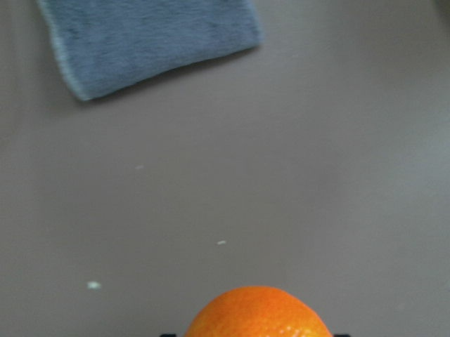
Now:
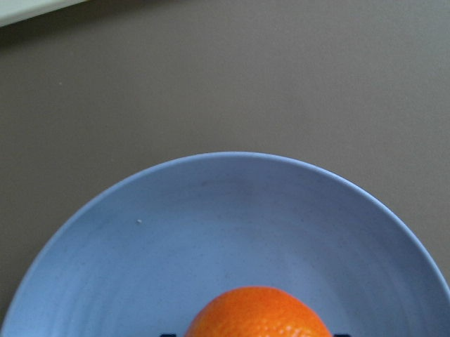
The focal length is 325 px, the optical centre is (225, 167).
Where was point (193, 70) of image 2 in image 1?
out of view
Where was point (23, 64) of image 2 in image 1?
out of view
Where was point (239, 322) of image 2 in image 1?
moved
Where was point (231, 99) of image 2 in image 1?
out of view
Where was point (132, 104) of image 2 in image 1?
out of view
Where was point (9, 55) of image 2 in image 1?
out of view
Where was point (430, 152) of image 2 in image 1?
out of view
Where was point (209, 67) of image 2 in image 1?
out of view
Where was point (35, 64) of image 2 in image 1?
out of view
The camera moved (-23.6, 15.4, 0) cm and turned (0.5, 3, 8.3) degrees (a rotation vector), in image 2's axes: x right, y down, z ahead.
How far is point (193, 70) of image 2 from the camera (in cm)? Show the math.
Match in image 1: out of view, so can't triangulate
Depth by eye ≈ 19.3 cm
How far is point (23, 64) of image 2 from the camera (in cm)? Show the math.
Match in image 1: out of view, so can't triangulate
Depth by eye ≈ 19.0 cm
